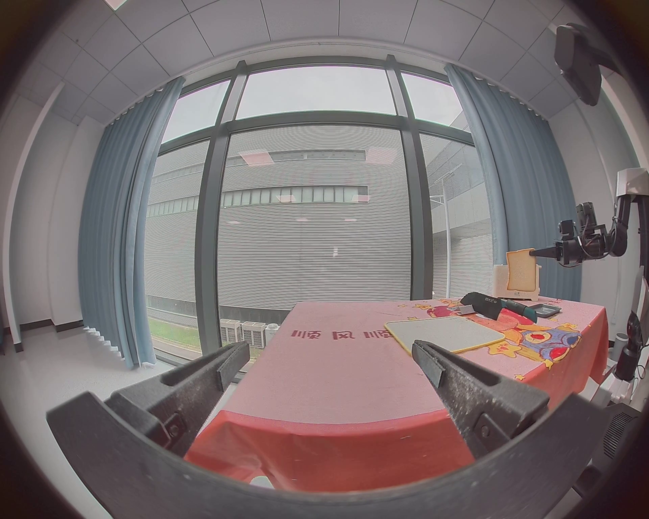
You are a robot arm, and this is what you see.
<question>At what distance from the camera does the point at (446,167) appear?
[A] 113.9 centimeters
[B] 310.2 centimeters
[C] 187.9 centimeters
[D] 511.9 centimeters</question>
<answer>[A]</answer>
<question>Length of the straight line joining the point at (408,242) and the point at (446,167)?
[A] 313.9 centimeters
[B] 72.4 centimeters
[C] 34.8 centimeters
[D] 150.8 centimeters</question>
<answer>[B]</answer>
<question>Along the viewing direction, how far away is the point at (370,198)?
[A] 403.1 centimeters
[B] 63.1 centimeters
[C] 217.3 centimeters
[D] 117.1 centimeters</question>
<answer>[D]</answer>
